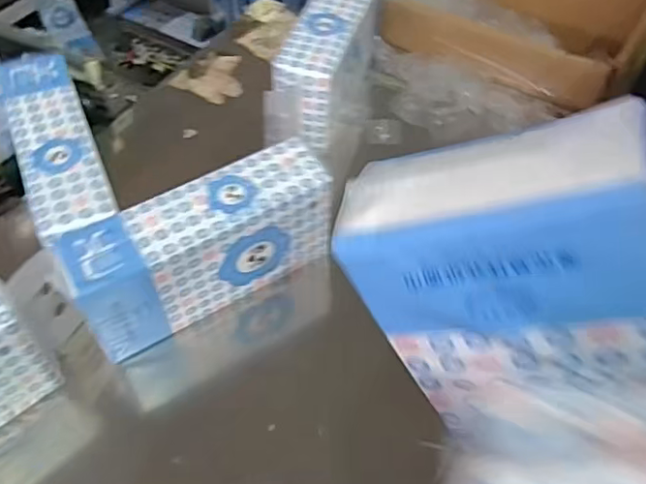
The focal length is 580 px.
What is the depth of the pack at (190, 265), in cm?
73.3
